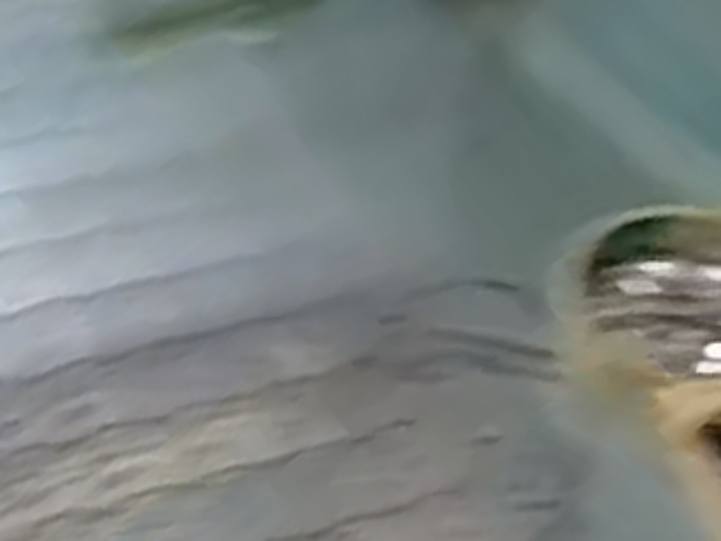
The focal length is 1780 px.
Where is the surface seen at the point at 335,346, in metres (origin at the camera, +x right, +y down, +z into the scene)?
(-0.007, 0.023, 0.542)

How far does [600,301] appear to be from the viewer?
554mm

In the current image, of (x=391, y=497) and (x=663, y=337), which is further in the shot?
(x=663, y=337)

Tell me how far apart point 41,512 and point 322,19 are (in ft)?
2.19

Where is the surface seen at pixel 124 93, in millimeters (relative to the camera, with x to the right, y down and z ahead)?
(-84, -63, 634)

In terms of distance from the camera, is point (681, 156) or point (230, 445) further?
point (681, 156)

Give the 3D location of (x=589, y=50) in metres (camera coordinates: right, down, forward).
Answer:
(0.131, -0.126, 1.014)

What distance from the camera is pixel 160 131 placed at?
1.993 ft

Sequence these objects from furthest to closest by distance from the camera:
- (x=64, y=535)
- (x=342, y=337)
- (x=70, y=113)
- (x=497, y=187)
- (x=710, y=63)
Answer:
(x=497, y=187) > (x=710, y=63) > (x=70, y=113) > (x=342, y=337) > (x=64, y=535)

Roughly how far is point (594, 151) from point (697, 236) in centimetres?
45.2

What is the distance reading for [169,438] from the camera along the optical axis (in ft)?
1.68

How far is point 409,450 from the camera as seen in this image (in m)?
0.51

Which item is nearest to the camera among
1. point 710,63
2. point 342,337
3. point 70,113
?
point 342,337

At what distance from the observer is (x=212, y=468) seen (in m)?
0.50

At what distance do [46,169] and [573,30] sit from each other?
497 millimetres

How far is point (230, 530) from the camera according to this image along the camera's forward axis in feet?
1.60

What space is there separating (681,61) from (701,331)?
44.0 centimetres

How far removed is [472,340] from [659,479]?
0.08 meters

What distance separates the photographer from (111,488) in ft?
1.62

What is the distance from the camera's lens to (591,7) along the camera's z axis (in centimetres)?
100.3

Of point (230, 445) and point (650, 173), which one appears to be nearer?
point (230, 445)

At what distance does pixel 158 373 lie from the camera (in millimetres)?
529

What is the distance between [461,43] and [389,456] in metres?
0.59
